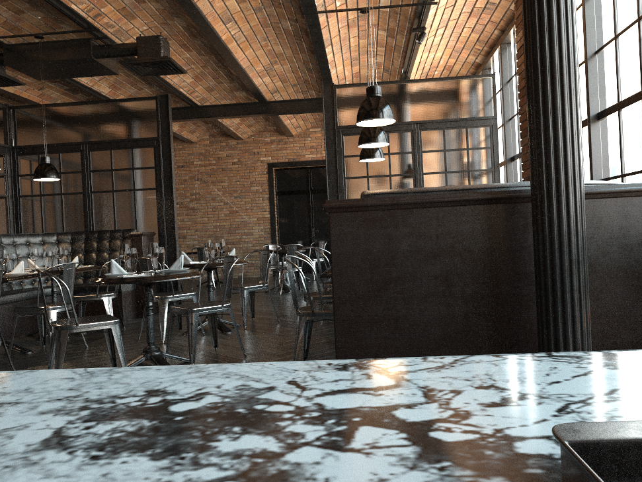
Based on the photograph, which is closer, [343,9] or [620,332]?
[620,332]

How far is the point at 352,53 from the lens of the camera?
8700 mm

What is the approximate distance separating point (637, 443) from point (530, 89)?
2.35m

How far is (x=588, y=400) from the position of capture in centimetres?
33

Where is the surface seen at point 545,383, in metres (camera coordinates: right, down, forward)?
(0.14, 0.09, 0.37)

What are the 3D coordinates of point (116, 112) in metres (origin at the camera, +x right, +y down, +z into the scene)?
(-2.92, -1.84, 8.37)

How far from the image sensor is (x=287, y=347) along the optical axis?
5.25 meters

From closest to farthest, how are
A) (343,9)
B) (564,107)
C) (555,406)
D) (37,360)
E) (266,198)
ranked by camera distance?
(555,406) → (564,107) → (37,360) → (343,9) → (266,198)

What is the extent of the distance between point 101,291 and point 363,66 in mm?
5342

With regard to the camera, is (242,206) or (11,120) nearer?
(11,120)

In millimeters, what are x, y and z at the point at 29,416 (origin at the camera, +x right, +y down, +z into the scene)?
(-175, 105, 353)

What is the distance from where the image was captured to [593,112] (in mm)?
4939

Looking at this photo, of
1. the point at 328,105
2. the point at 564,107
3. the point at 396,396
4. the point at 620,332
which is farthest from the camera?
the point at 328,105

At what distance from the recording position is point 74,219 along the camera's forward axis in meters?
8.44

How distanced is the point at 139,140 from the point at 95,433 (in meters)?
8.51

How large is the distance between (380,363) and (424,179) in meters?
7.84

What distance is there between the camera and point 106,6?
6.45 metres

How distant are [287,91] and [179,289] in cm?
448

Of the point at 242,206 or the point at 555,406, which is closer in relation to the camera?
the point at 555,406

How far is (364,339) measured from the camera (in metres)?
2.67

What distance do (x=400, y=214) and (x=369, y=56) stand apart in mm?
6920

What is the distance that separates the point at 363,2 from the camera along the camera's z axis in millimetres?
6900

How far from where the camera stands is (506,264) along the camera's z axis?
103 inches
